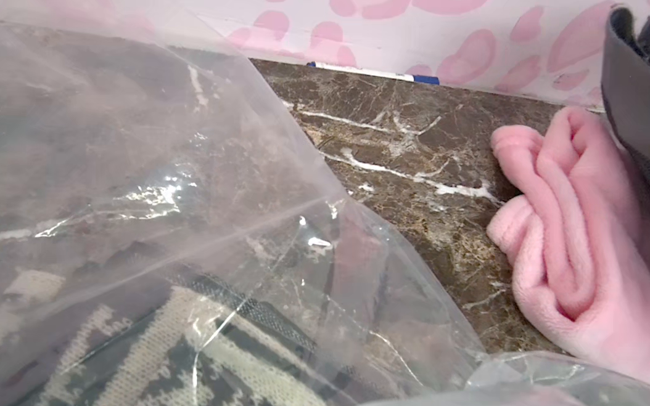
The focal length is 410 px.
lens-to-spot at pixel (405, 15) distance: 42.3 centimetres
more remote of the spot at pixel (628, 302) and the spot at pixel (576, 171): The spot at pixel (576, 171)
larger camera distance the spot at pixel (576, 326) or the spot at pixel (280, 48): The spot at pixel (280, 48)
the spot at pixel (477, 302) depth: 31.7 centimetres
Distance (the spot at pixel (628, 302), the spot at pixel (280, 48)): 33.0 centimetres
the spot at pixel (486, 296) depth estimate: 32.3 centimetres
